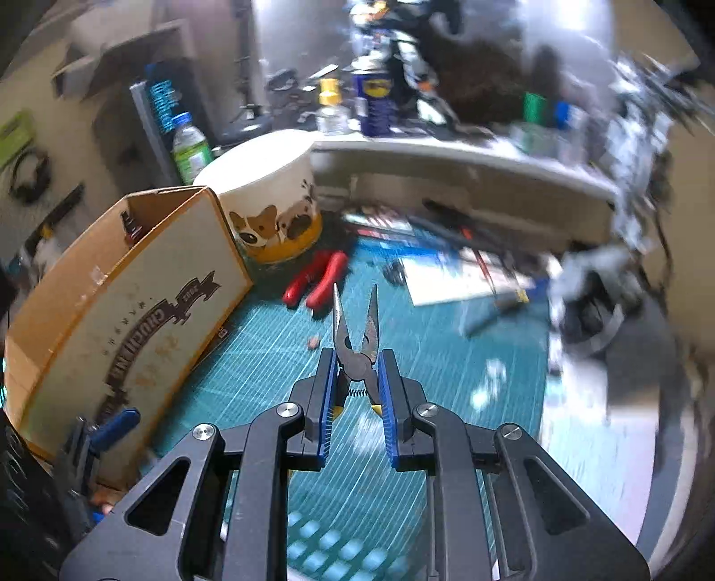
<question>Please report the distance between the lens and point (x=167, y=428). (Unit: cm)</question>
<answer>22.2 centimeters</answer>
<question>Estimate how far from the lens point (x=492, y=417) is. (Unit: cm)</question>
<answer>20.5 centimeters</answer>
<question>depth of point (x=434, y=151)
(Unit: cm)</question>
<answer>29.8 centimeters</answer>
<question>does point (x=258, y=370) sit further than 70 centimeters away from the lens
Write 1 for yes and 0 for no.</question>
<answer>0</answer>
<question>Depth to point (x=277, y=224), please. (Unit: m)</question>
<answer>0.337 meters</answer>
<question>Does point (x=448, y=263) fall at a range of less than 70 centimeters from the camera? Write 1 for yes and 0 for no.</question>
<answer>1</answer>
